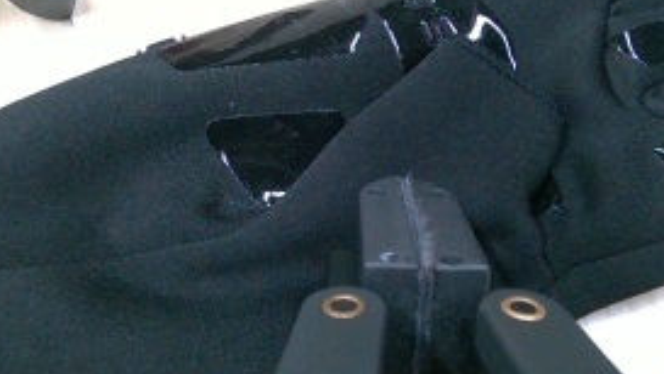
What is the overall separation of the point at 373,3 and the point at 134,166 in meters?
0.077

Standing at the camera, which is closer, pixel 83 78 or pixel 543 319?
pixel 543 319

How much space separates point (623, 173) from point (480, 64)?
0.148ft

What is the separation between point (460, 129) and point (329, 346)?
3.19 inches

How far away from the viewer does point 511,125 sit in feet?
0.436

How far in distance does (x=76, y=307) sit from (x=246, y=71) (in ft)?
0.226

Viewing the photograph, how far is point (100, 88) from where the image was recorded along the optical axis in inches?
5.14

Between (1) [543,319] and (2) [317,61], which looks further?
(2) [317,61]

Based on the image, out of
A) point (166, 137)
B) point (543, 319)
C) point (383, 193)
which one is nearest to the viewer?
point (543, 319)

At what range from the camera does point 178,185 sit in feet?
0.420

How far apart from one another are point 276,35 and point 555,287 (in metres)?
0.095

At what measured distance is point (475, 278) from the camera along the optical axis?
3.11 inches

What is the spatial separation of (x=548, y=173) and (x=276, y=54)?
0.077 meters

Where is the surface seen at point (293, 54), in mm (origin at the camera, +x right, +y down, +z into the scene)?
(-10, -35, 140)

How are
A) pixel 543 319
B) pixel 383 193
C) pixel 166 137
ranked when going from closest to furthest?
pixel 543 319
pixel 383 193
pixel 166 137

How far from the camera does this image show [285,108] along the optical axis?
137 mm

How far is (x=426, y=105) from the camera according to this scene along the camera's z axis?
0.438 feet

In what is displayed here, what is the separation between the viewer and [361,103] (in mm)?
137

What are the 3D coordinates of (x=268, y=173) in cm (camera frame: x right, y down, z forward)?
(-1.5, -0.3, 12.9)

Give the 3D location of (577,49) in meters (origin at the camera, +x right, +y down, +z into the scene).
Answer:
(0.068, -0.038, 0.143)

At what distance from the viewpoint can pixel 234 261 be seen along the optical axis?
0.118 m

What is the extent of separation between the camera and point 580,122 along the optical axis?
135mm
